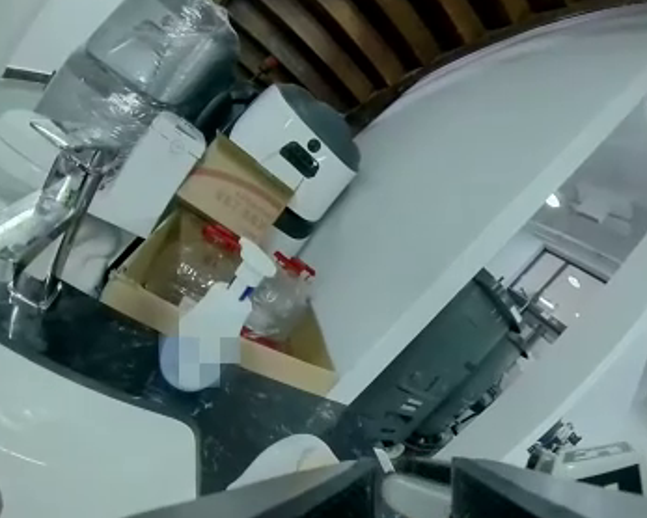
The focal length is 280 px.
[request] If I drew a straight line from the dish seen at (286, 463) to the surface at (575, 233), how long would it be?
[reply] 648.3 cm
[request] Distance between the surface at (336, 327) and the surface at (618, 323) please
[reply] 122.5 cm
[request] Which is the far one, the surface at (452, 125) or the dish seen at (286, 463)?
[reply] the surface at (452, 125)
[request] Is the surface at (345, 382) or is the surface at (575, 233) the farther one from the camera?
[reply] the surface at (575, 233)
